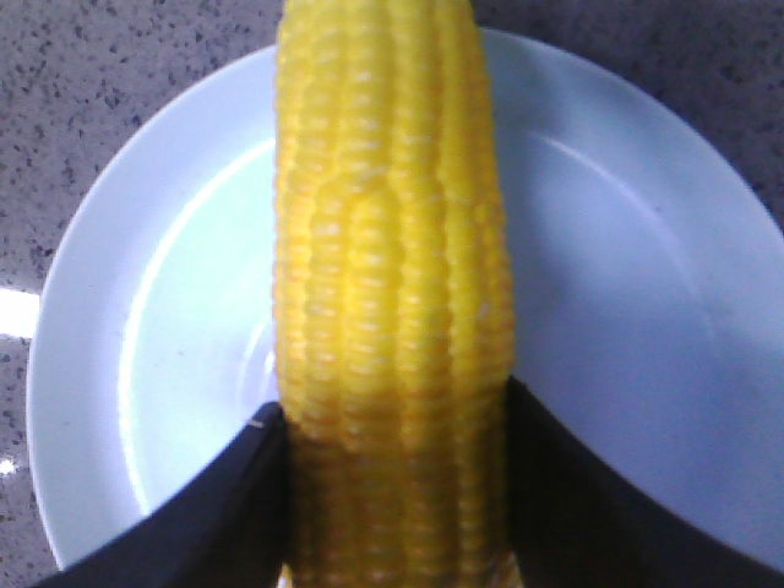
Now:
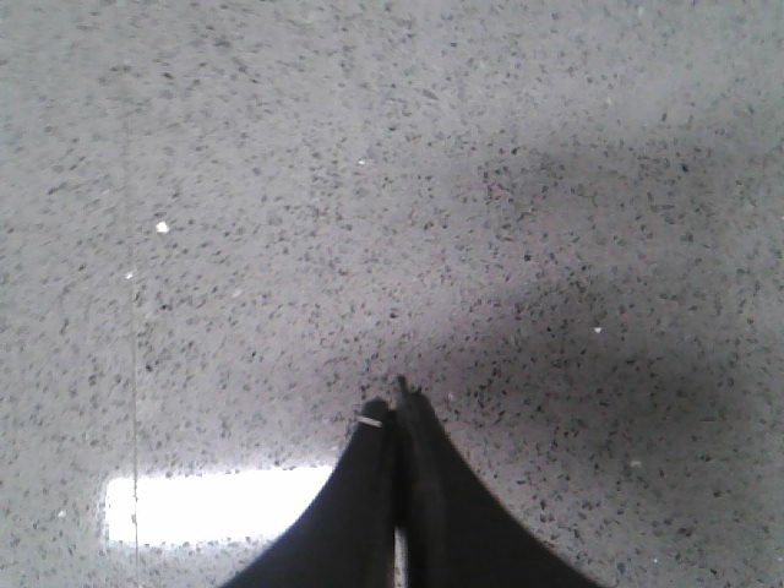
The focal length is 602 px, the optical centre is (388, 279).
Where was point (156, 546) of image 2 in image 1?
out of view
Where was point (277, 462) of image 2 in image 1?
out of view
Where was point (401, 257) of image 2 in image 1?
out of view
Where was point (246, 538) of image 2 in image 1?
out of view
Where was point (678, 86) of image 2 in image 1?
out of view
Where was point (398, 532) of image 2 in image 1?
on the gripper
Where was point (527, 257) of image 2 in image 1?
out of view
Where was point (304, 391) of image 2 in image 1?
out of view
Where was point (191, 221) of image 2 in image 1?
out of view
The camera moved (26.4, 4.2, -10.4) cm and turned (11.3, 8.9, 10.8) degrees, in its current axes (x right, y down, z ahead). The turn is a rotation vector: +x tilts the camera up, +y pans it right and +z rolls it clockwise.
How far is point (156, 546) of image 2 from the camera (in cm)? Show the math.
Match in image 1: out of view, so can't triangulate
Depth ≈ 22.6 cm
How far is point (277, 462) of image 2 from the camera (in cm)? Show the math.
Match in image 1: out of view, so can't triangulate
Depth ≈ 22.7 cm
